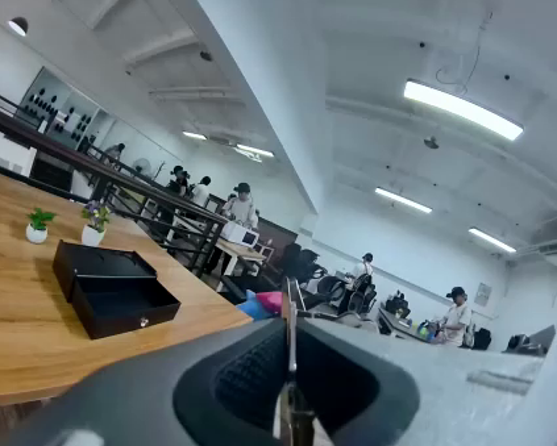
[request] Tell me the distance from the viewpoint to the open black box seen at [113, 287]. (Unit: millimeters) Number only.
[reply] 394
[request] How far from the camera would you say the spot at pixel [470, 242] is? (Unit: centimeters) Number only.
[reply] 358.7
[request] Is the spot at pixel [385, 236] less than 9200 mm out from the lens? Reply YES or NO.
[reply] YES.
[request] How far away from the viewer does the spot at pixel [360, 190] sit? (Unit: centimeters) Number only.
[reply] 476.8
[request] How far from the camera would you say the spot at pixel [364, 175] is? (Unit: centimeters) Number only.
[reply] 416.5
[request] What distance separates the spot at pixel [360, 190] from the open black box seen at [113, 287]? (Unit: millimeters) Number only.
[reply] 5113
